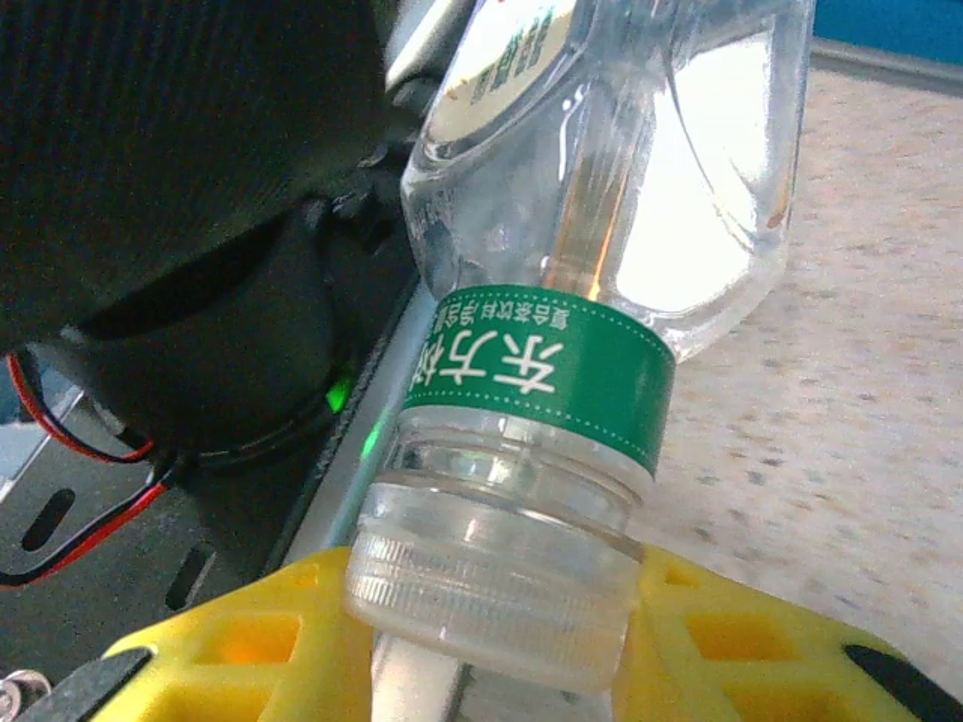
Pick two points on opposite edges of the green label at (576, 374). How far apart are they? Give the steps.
Actual size ≈ 3.7 cm
Opposite edges: (430, 335), (668, 399)
Size in pixels = √((668 - 430)² + (399 - 335)²) = 246 px
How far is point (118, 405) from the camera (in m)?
0.128
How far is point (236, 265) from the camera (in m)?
0.116
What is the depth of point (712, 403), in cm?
17.3
